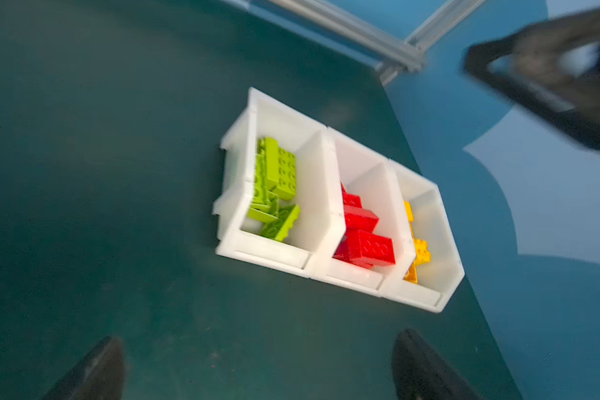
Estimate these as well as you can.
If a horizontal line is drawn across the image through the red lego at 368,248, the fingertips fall below it.
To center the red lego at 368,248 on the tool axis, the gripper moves 0.14 meters to the right and 0.17 meters down.
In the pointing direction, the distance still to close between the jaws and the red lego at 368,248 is 0.24 meters.
